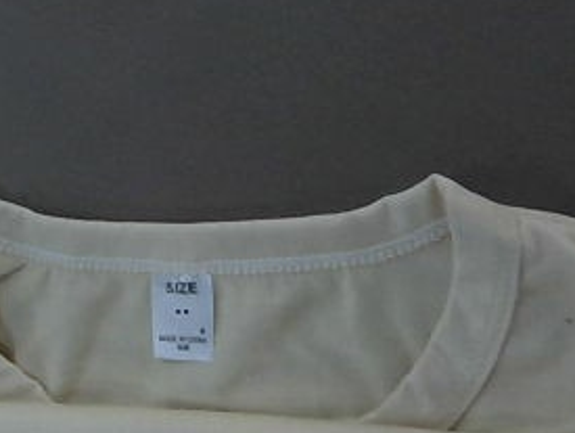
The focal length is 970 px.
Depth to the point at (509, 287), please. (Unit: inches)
Around 10.5 in.
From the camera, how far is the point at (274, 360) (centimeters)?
Depth: 29.0 cm.
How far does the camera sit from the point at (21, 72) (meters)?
The depth is 0.299 m.
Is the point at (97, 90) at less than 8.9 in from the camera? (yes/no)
No.
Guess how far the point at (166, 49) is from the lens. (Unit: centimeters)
Roughly 28.6 cm from the viewpoint.
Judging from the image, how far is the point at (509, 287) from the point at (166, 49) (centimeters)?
roughly 11.9 cm
